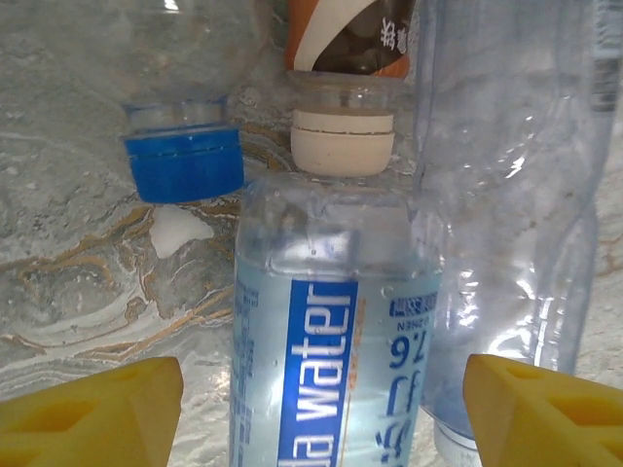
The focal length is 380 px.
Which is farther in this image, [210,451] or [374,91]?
[210,451]

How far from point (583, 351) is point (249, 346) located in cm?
17.6

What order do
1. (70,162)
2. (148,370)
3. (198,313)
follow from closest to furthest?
1. (148,370)
2. (70,162)
3. (198,313)

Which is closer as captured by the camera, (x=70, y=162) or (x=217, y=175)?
(x=217, y=175)

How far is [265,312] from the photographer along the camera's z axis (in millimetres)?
92

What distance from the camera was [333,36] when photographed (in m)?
0.10

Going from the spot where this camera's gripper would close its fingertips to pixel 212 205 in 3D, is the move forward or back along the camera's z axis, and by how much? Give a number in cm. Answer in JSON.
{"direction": "forward", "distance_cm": 4.4}

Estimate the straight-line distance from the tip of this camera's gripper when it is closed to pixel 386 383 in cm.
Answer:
1.9

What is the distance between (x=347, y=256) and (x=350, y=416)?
0.04 metres

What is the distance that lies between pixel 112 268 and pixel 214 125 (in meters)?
0.07

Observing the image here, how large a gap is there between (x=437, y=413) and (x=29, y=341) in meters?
0.15

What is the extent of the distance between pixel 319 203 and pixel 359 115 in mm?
31

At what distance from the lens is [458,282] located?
0.11 m

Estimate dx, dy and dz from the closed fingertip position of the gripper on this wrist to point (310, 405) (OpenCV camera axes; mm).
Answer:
(-3, 9, 4)

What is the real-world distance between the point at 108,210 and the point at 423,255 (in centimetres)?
10.5

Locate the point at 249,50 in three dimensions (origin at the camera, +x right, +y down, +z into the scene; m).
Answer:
(-0.018, -0.048, 0.100)

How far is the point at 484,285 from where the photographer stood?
0.366 ft

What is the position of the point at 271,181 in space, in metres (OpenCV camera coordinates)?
(-0.012, -0.014, 0.098)

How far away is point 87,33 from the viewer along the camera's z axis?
8.3 cm

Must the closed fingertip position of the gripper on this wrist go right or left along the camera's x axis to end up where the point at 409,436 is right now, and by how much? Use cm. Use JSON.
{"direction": "right", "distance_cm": 2.6}

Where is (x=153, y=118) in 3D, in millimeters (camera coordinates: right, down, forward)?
(-41, -29, 95)

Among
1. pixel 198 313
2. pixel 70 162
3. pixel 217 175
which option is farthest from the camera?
pixel 198 313

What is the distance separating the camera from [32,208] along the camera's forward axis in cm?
12.6

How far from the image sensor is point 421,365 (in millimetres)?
106

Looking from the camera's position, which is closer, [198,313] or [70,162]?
[70,162]

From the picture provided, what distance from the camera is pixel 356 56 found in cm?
10.1

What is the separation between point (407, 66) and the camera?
4.38 inches
